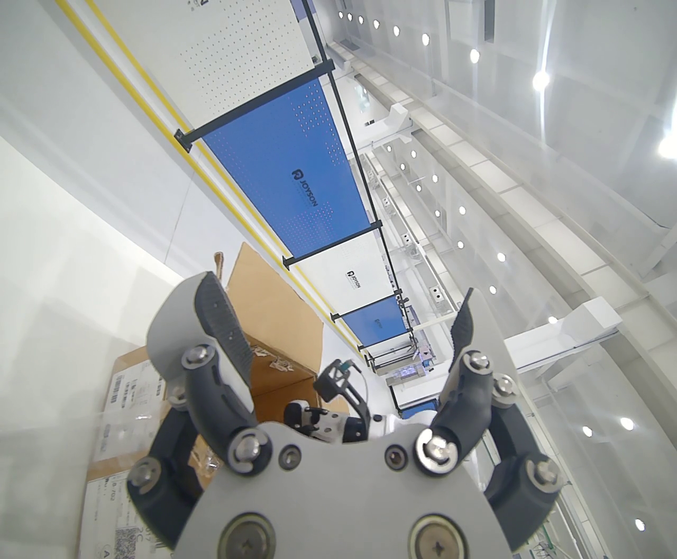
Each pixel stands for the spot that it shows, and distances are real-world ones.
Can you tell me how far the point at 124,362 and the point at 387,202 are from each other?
8.674m

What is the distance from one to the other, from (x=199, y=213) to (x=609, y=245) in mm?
7594

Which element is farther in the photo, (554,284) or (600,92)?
(554,284)

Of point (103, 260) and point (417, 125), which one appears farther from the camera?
point (417, 125)

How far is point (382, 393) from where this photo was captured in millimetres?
5419

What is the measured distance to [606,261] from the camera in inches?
202.21

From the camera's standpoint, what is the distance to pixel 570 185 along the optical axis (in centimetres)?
548.8

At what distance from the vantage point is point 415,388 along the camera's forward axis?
627.1 centimetres

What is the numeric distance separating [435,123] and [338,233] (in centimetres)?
756.3

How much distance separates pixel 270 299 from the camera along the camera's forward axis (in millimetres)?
409

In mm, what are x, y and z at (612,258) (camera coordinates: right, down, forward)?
(5739, -458, 5024)

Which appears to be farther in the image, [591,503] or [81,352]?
[591,503]

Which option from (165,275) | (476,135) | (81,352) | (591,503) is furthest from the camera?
(476,135)

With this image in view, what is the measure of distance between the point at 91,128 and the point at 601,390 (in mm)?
8423

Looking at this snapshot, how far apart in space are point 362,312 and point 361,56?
1082.6 cm

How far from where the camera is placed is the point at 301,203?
234.3 centimetres

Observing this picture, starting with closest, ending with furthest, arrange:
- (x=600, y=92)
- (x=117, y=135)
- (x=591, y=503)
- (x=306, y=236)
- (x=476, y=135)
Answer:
(x=117, y=135), (x=306, y=236), (x=600, y=92), (x=591, y=503), (x=476, y=135)

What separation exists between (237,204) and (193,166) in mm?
470

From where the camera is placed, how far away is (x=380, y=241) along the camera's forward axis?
111.35 inches

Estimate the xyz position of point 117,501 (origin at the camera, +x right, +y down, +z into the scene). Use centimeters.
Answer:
(-21.2, 20.7, 21.3)

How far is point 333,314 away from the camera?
3.797m

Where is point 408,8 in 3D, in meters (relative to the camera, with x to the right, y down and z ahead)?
(1.956, -8.395, 7.221)

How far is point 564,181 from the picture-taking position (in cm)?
559.1
